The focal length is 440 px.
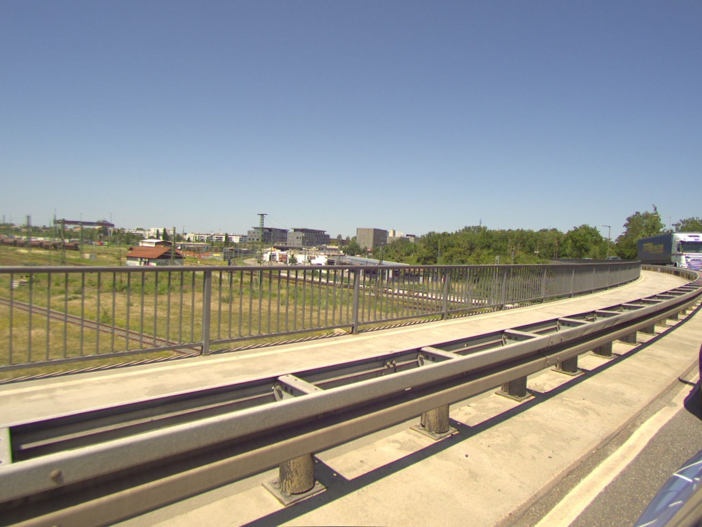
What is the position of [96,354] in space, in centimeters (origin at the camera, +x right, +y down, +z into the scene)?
(-2028, 692, 3410)

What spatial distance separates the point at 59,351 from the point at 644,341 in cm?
3975

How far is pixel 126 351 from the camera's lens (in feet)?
116

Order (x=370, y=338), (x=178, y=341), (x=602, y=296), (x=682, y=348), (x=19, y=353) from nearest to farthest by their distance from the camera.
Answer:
(x=682, y=348), (x=602, y=296), (x=19, y=353), (x=178, y=341), (x=370, y=338)

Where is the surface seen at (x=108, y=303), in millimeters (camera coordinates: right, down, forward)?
(-33569, 5264, 59320)

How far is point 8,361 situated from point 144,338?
471 inches

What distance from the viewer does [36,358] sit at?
106ft

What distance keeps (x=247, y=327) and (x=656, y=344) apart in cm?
4422

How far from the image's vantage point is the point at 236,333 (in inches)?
1728

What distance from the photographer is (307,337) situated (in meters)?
43.9

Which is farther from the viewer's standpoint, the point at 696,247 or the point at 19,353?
the point at 696,247

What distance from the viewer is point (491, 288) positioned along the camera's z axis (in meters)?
9.36

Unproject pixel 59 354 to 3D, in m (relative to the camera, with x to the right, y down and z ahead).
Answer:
(-23.01, 6.88, 33.70)

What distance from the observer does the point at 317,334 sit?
150 feet

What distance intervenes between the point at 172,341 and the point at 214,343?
4668mm

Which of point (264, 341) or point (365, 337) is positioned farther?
point (365, 337)

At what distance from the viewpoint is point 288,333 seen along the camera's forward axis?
4549 cm

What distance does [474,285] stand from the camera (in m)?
8.85

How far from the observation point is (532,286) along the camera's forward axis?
10.9 meters

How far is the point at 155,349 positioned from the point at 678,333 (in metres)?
37.3

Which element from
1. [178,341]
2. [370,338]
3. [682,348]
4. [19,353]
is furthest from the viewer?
[370,338]

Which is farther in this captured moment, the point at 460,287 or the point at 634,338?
the point at 460,287

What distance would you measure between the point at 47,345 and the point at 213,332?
1398 cm
